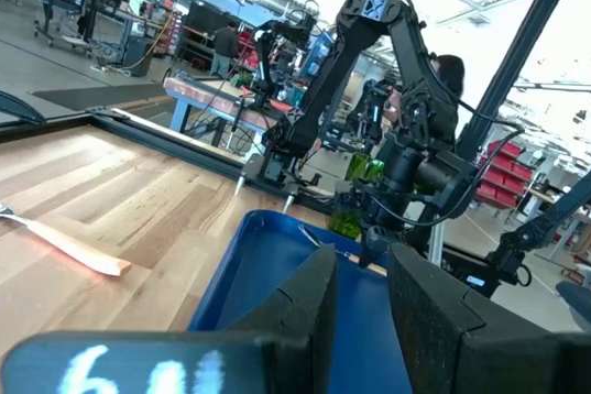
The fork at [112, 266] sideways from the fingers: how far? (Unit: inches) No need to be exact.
left by 9 inches
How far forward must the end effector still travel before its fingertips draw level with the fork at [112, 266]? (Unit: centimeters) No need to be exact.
21 centimeters
